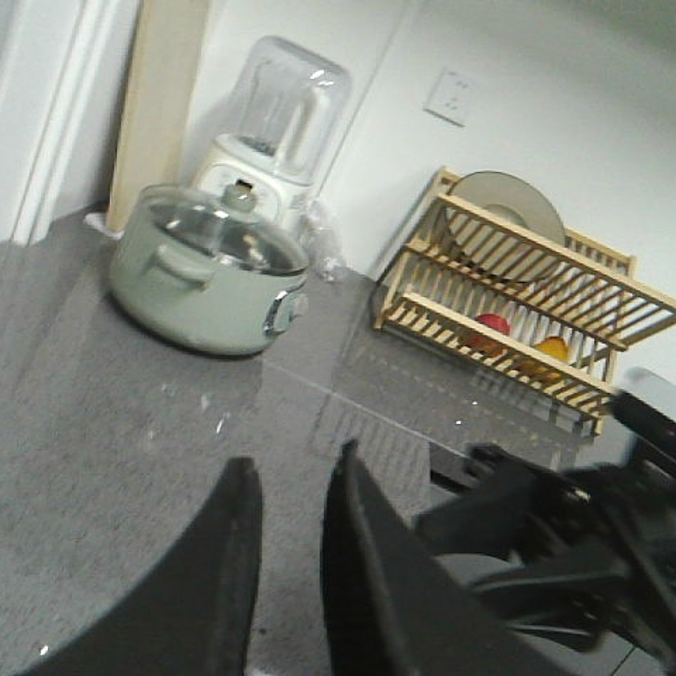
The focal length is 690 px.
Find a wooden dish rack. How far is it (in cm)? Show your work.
Position in the image: (589, 302)
Edge pixels: (404, 243), (623, 350)
Apparent size = sqrt((623 - 404)^2 + (350 - 243)^2) = 244 px
Actual size: about 44.0 cm
Depth = focal length * actual size / apparent size = 690 * 44.0 / 244 = 124.4 cm
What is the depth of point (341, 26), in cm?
126.3
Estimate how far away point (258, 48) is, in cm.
127.3
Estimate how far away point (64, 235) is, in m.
1.034
